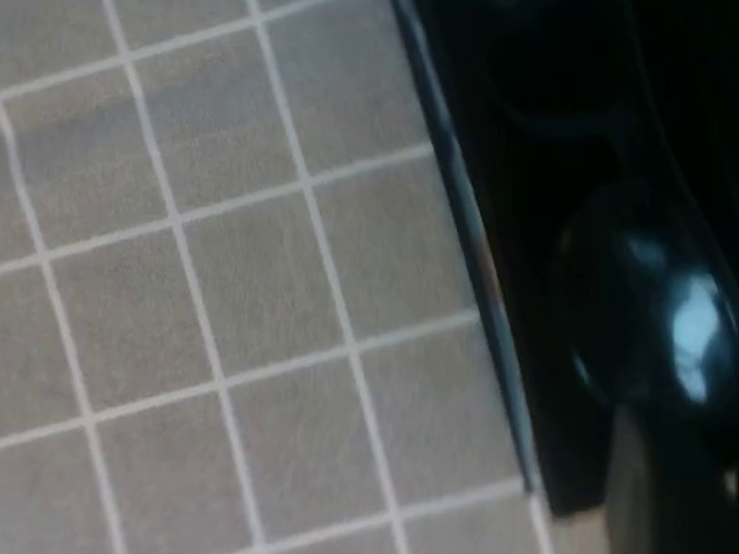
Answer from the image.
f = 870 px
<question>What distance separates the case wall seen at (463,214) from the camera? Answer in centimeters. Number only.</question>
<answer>24.3</answer>
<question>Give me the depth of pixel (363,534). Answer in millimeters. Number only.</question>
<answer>242</answer>
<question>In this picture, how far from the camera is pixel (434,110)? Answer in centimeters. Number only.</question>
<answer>24.4</answer>
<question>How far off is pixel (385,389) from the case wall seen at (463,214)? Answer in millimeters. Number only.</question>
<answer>53</answer>
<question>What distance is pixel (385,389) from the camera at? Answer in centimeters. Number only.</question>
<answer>24.3</answer>
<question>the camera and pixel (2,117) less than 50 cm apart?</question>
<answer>yes</answer>
